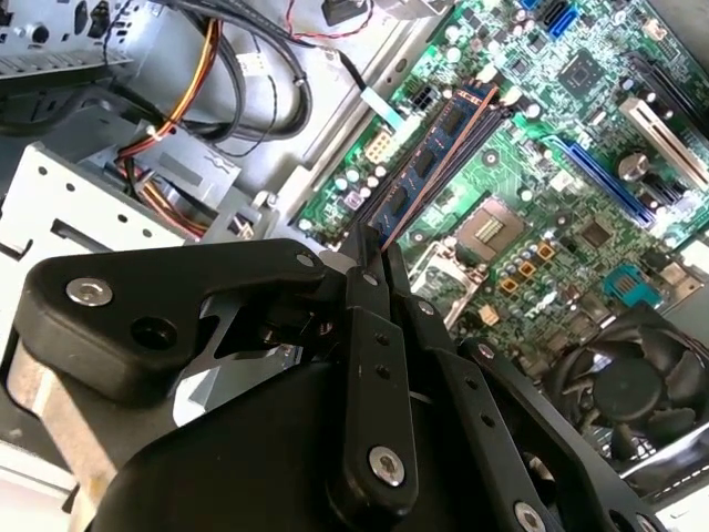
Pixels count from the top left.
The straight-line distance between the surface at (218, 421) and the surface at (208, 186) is 0.222 m.
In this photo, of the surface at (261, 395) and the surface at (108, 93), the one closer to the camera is the surface at (261, 395).
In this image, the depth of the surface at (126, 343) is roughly 0.064 m.
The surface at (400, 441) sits 0.067 m from the camera.
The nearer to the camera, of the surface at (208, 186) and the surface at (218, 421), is the surface at (218, 421).
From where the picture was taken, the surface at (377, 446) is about 0.064 m away.
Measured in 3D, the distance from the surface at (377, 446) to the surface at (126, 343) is 0.040 m.
